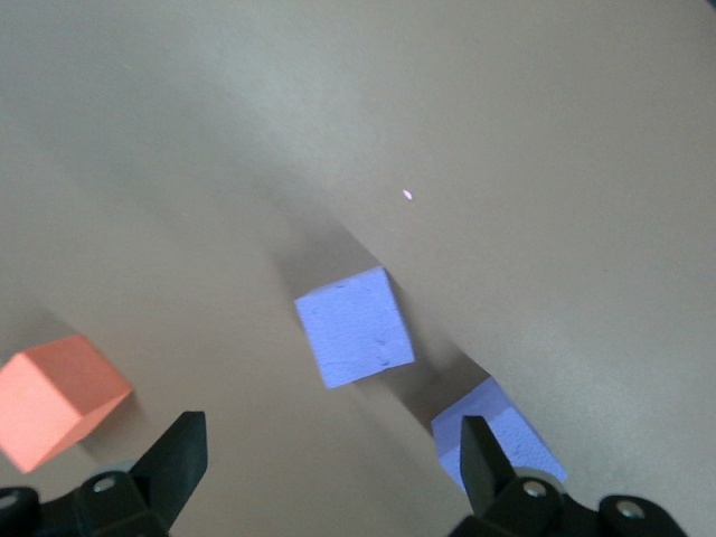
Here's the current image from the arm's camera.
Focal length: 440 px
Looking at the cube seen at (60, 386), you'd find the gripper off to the right in this shot.
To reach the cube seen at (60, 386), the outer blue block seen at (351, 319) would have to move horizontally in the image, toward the left.
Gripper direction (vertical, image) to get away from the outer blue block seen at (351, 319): down.
